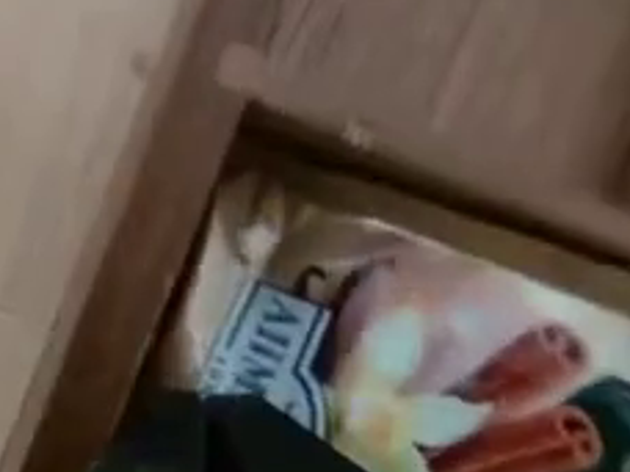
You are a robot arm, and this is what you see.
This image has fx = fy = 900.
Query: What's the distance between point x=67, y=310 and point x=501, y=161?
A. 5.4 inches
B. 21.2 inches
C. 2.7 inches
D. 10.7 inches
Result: C.
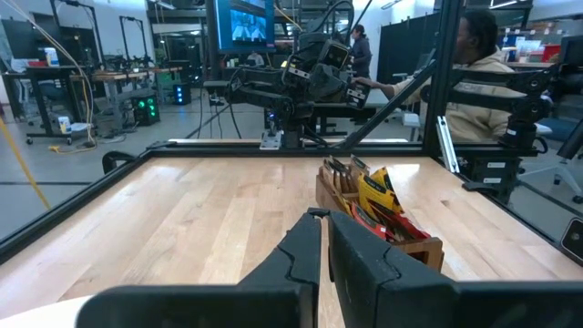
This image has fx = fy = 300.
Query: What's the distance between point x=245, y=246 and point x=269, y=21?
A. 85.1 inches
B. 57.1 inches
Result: B.
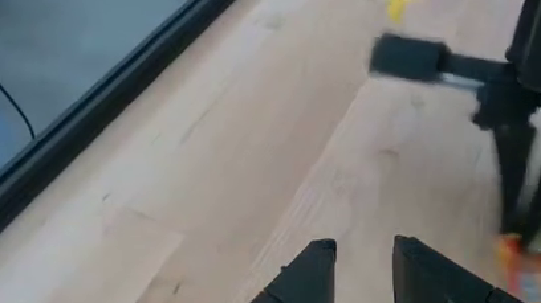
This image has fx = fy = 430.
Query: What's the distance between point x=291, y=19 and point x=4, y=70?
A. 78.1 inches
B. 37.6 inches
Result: A.
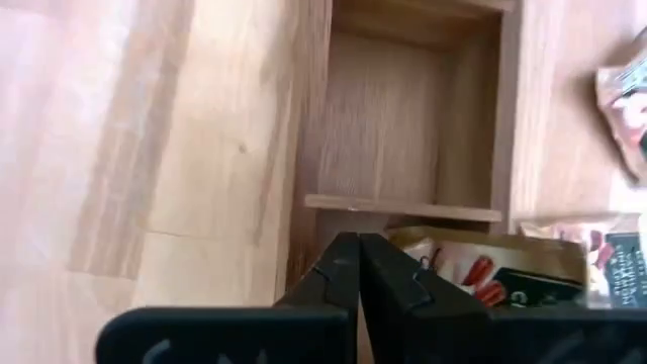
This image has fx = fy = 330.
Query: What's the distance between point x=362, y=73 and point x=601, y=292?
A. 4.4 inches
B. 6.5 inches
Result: B.
